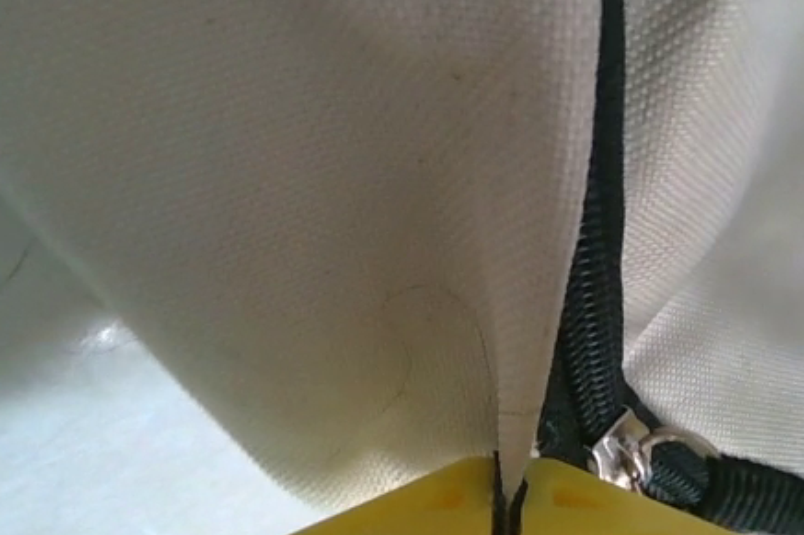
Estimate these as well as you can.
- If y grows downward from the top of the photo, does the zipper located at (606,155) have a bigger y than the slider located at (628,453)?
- no
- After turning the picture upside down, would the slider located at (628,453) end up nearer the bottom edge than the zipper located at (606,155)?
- no
